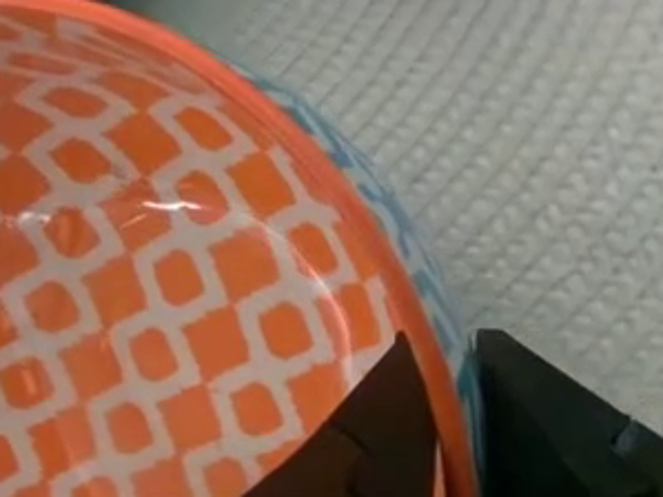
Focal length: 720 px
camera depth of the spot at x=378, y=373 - 8.7 centimetres
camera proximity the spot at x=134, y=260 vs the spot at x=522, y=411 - the spot at x=522, y=411
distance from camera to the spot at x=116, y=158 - 12.8 centimetres
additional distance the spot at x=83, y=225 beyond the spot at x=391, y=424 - 6.4 centimetres
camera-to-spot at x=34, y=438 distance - 13.9 centimetres
